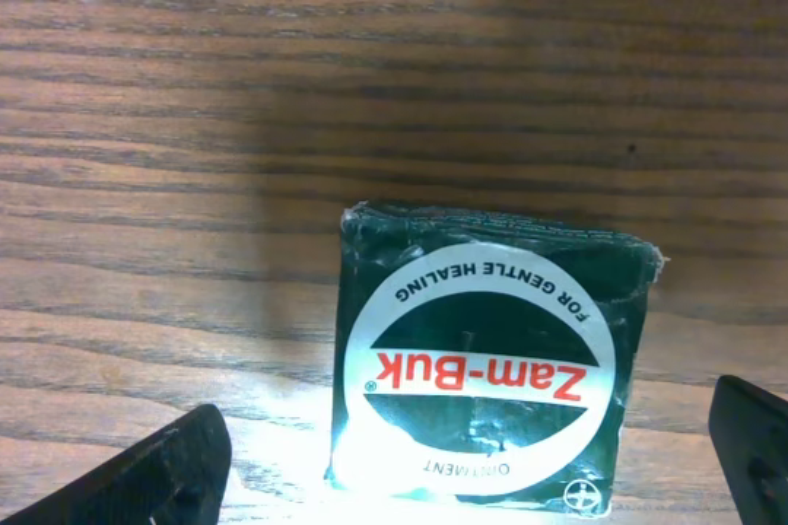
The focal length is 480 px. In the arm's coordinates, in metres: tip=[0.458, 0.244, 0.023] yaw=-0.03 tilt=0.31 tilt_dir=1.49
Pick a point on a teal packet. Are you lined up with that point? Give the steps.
Teal packet: pixel (492, 299)
Going straight down, the gripper lands at: (452, 428)
Error right in the picture ≈ 0.007 m
Error up in the picture ≈ 0.027 m
Picture right, in the arm's axes = (cos(yaw), sin(yaw)) = (cos(-0.03), sin(-0.03)) = (1.000, -0.030)
Picture up, in the arm's axes = (-sin(yaw), cos(yaw)) = (0.030, 1.000)
Move = error right × picture right + error up × picture up = 0.007 × (1.000, -0.030) + 0.027 × (0.030, 1.000) = (0.008, 0.027) m
Goal = tip + move = (0.458, 0.244) + (0.008, 0.027) = (0.466, 0.271) m
Length of the move = √(0.008² + 0.027²) = 0.028 m
Lined up (within 0.02 m)? 0.028 ≥ 0.02, so no
